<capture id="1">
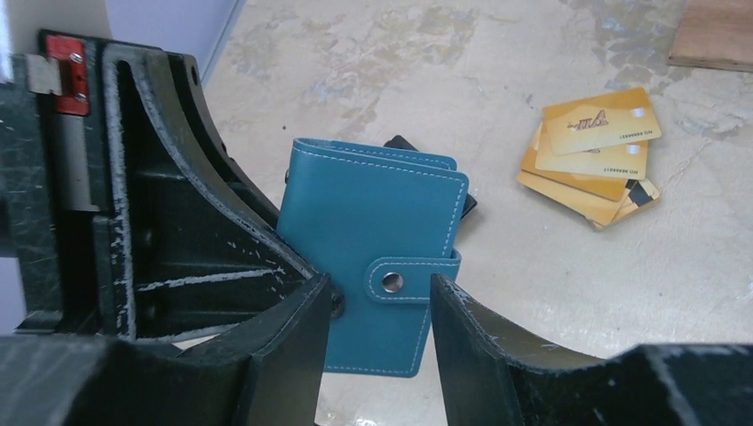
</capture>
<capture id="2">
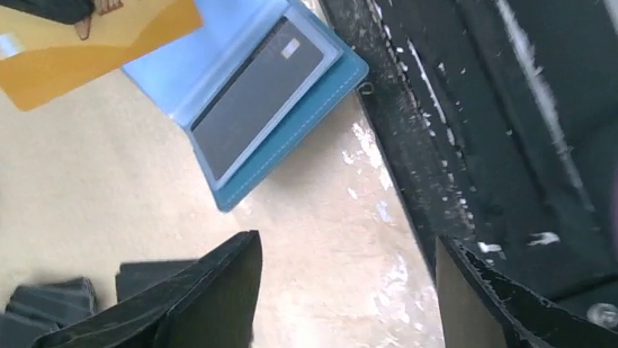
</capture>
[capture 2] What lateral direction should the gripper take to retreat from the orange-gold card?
right
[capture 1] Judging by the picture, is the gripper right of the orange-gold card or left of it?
left
